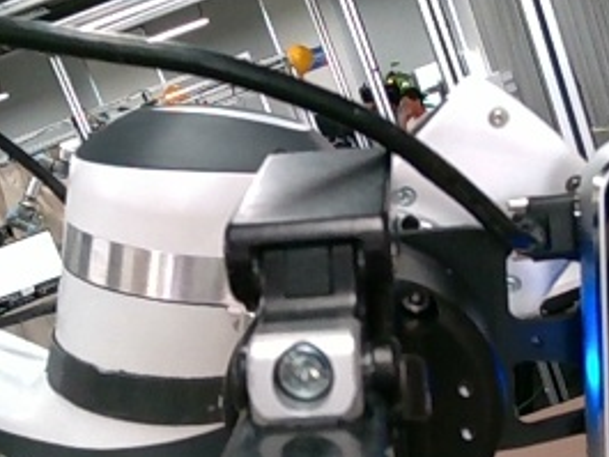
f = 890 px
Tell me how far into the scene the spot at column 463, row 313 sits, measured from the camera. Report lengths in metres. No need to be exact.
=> 0.20 m
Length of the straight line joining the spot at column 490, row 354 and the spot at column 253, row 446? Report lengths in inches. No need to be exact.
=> 4 in
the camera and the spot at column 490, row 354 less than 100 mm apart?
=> No
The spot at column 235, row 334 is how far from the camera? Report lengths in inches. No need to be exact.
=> 11 in
